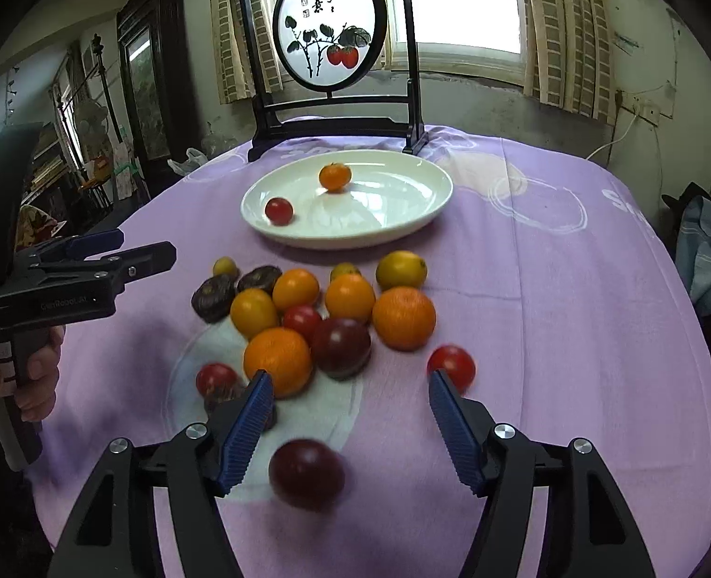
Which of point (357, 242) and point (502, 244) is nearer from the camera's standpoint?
point (357, 242)

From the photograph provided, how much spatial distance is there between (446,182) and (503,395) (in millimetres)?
252

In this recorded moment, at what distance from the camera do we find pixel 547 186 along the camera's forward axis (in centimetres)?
34.8

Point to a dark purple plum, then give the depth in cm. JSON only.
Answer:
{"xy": [306, 473], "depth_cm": 11.3}

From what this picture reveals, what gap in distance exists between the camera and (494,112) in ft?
2.740

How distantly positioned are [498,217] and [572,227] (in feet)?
0.341

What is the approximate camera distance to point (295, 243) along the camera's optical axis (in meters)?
0.261

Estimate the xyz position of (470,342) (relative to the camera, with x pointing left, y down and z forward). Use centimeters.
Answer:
(-8.4, 3.9, 19.8)

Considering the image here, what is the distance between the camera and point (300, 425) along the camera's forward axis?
165 millimetres

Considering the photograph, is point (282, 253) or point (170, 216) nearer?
point (282, 253)

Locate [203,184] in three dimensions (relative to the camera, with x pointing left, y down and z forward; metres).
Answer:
(0.289, -0.202, 0.473)

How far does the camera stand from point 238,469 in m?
0.069

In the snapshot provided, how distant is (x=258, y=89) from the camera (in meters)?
0.503

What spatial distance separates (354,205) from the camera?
34.3cm

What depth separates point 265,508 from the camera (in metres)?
0.124

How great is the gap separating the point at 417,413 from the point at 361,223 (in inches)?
8.28

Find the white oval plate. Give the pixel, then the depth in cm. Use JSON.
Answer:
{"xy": [412, 224], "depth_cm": 25.2}

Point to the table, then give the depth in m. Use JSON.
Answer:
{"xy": [562, 308], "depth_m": 0.204}

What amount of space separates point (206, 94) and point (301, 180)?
1.445m

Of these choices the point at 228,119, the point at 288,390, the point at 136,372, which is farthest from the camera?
the point at 228,119
